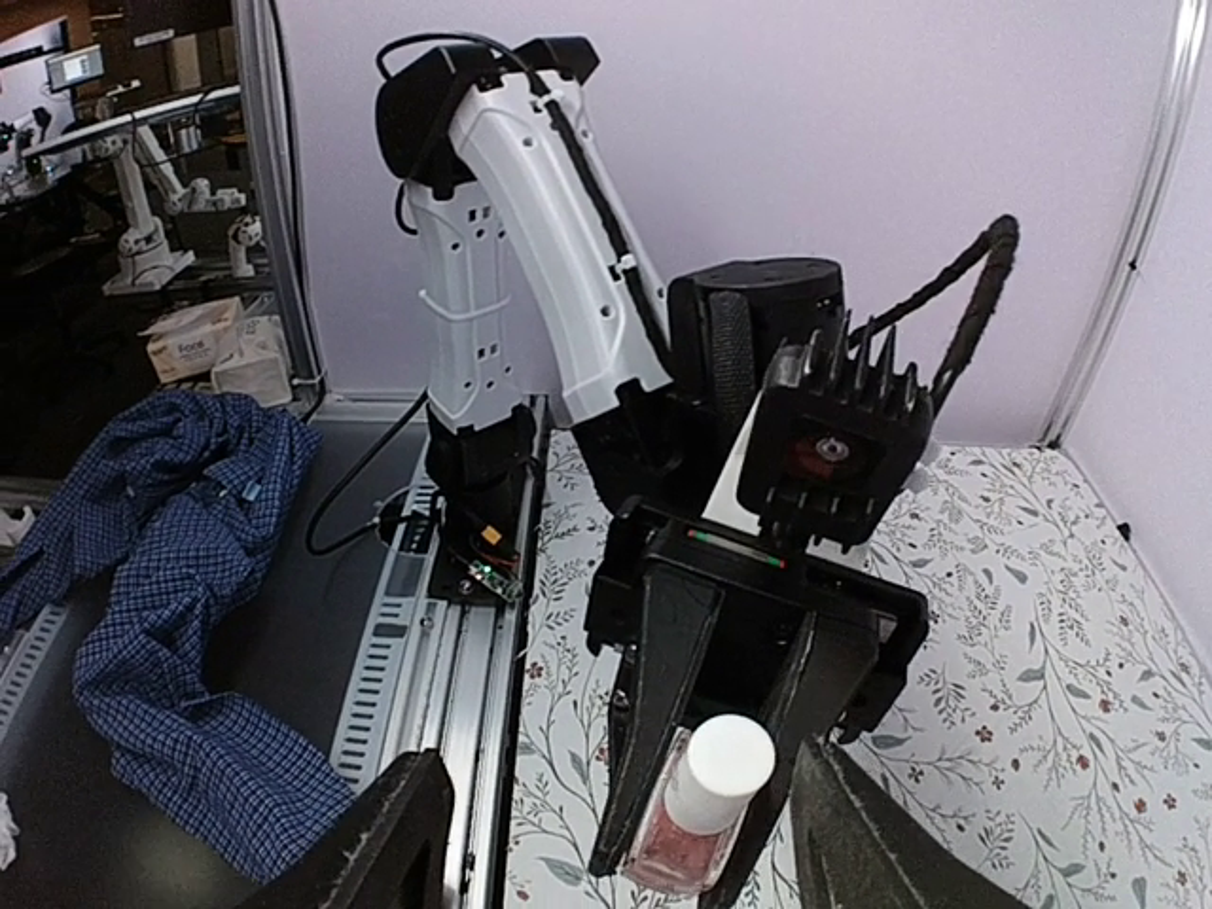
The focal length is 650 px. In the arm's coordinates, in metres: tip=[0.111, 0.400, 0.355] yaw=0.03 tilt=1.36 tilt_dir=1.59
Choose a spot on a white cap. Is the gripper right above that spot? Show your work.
White cap: pixel (726, 766)
Spot straight below the gripper: (606, 858)
Gap right in the picture ≈ 0.018 m
Gap up in the picture ≈ 0.003 m
Picture right, in the arm's axes = (cos(yaw), sin(yaw)) = (cos(0.03), sin(0.03)) = (1.000, 0.030)
Picture up, in the arm's axes = (-sin(yaw), cos(yaw)) = (-0.030, 1.000)
Move = gap right × picture right + gap up × picture up = 0.018 × (1.000, 0.030) + 0.003 × (-0.030, 1.000) = (0.018, 0.004) m
Target = tip + move = (0.111, 0.400) + (0.018, 0.004) = (0.129, 0.404) m
Length of the move = √(0.018² + 0.004²) = 0.018 m
Lined up (within 0.02 m)? 0.018 < 0.02, so yes
